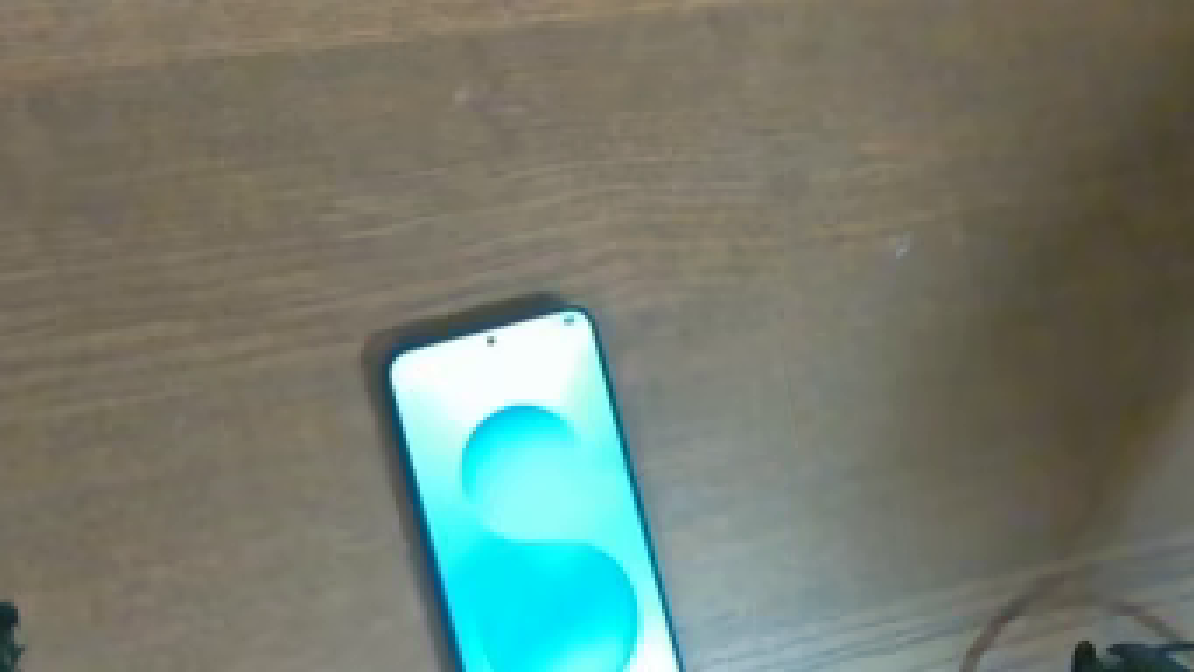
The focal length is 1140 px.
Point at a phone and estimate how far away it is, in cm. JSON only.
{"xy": [509, 428], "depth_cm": 38.4}
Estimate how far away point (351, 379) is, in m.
0.38
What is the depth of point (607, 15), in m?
0.42
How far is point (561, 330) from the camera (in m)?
0.39
